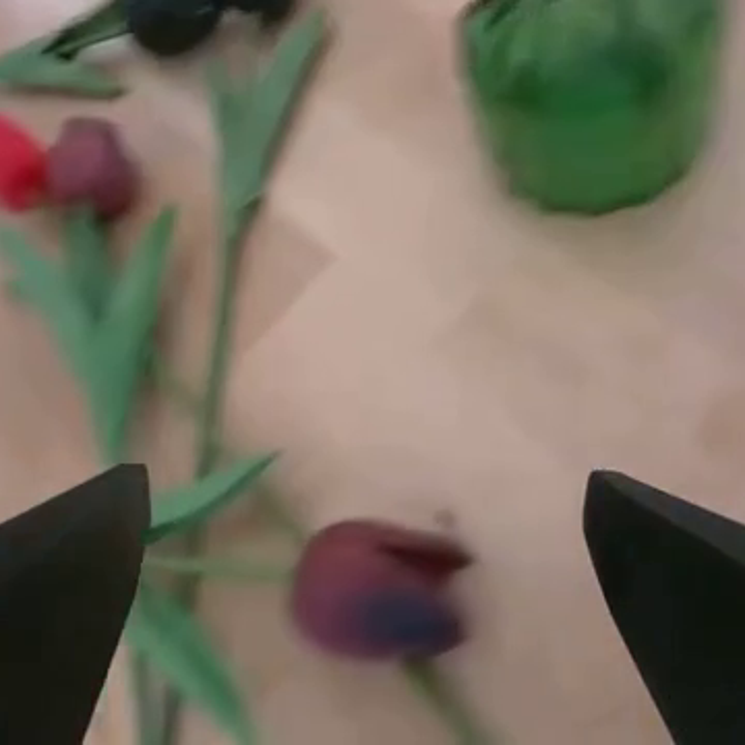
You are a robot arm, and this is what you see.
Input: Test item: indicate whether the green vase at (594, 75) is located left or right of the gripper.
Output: Right
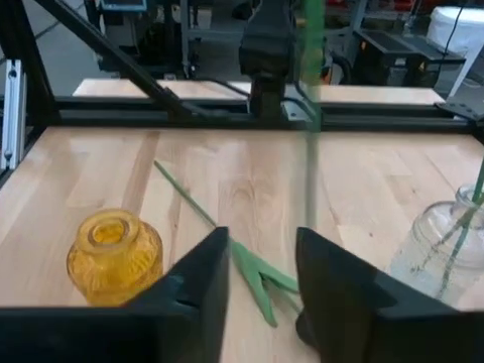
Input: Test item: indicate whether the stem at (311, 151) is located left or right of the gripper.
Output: Right
